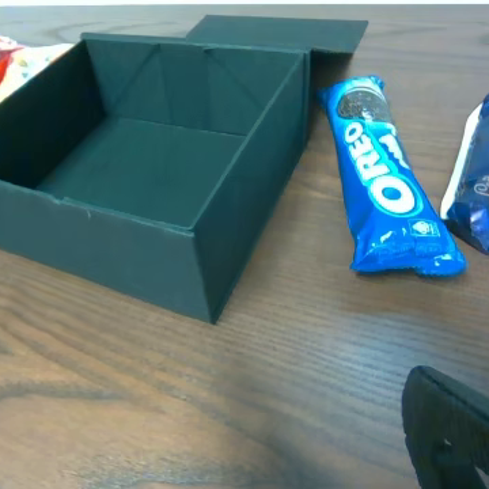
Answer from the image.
Suppose a camera move to centre the box located at (x=114, y=177) is too large. Which side of centre will the box located at (x=114, y=177) end up on, left or right? Answer: Right
Cutting the print down the middle and keeping only the left piece, would you still have most of the box located at (x=114, y=177)? Answer: Yes
